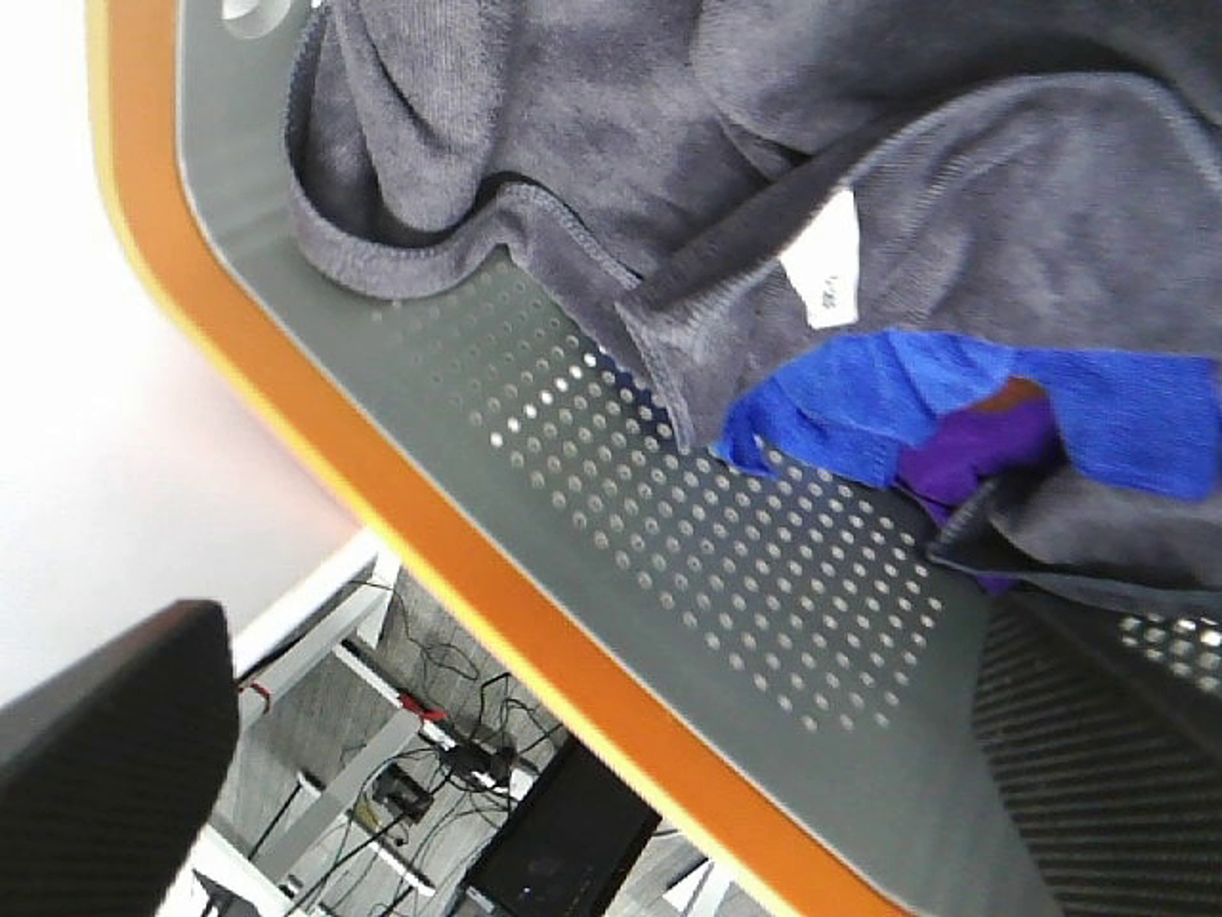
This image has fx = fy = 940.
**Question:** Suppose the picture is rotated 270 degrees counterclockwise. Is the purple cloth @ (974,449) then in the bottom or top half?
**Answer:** bottom

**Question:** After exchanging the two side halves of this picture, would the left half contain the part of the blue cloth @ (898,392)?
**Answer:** yes

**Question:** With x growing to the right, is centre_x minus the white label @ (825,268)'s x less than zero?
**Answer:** yes

